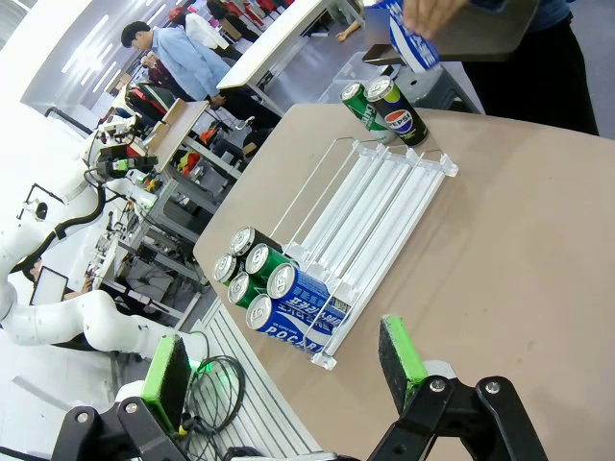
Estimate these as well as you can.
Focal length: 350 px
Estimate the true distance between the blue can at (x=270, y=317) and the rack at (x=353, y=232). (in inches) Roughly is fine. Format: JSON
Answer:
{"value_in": 9}
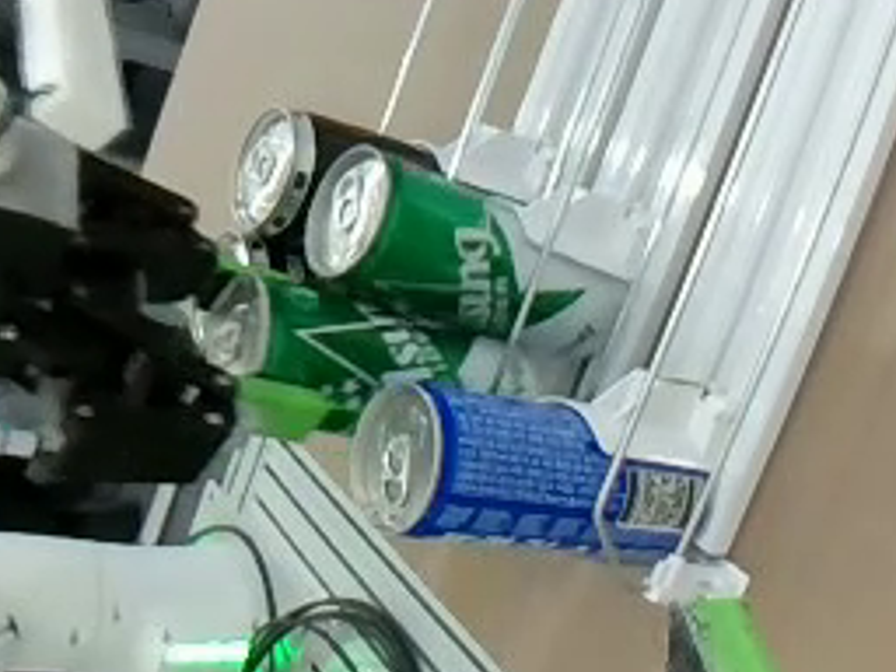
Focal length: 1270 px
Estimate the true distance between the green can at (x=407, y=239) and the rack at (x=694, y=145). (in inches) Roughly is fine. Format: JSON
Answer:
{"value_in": 6}
